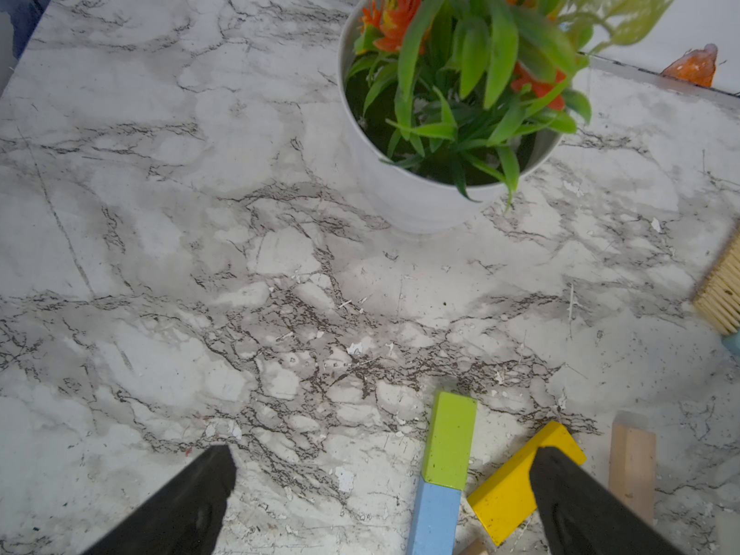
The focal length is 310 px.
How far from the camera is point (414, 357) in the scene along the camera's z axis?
0.826 feet

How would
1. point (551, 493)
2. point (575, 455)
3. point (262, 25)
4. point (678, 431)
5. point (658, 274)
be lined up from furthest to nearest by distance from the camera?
point (262, 25) → point (658, 274) → point (678, 431) → point (575, 455) → point (551, 493)

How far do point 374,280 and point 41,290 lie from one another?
0.853 feet

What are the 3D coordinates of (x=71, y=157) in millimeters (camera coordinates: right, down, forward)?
(-251, -95, 271)

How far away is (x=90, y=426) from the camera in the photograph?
0.23m

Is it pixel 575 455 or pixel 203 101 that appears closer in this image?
pixel 575 455

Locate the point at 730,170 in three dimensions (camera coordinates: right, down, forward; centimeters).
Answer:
(36.0, -10.0, 29.9)

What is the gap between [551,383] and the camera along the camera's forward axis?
253 mm

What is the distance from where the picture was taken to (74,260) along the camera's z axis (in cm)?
25.5

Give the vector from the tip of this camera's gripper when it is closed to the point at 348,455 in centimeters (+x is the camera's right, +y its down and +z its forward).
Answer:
(-1.9, 7.5, 14.1)

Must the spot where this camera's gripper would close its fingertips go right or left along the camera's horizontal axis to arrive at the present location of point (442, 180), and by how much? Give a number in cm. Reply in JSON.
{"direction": "right", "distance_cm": 3.4}

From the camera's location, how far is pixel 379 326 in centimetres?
25.5

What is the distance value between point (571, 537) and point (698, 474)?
0.29 metres

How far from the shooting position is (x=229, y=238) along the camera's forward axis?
0.865ft

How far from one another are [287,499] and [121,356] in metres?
0.16

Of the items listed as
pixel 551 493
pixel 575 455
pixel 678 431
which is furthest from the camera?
pixel 678 431

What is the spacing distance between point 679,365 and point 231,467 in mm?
352

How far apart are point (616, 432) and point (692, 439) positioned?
0.245ft

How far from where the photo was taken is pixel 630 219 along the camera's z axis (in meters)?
0.28

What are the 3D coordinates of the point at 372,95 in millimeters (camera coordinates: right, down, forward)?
(1, -86, 158)

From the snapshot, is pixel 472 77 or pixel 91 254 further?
pixel 91 254

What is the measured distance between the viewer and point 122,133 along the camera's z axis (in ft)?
0.91

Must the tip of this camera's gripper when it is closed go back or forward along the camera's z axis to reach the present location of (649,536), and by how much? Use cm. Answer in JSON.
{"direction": "back", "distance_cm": 3.7}

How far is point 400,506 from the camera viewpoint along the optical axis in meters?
0.23

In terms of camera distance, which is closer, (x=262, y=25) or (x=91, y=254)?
(x=91, y=254)

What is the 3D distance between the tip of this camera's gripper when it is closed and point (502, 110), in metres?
0.12

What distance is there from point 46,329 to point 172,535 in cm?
26.7
